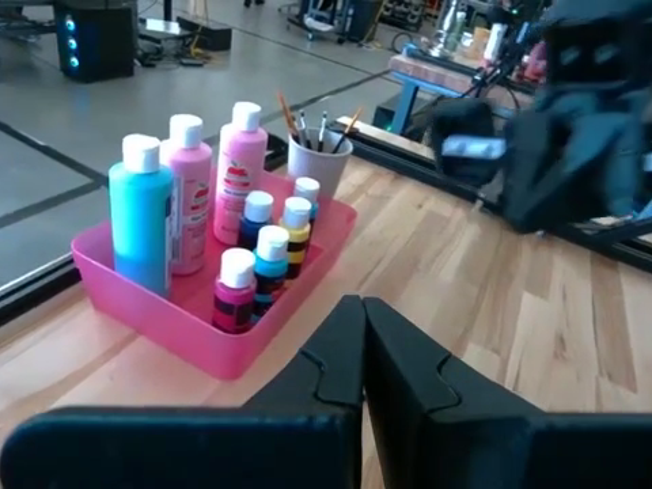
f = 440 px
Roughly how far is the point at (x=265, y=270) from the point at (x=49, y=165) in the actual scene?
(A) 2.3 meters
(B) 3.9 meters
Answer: (A) 2.3 meters
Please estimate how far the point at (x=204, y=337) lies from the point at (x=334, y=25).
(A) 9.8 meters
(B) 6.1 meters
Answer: (B) 6.1 meters
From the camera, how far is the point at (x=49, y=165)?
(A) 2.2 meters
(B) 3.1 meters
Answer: (A) 2.2 meters
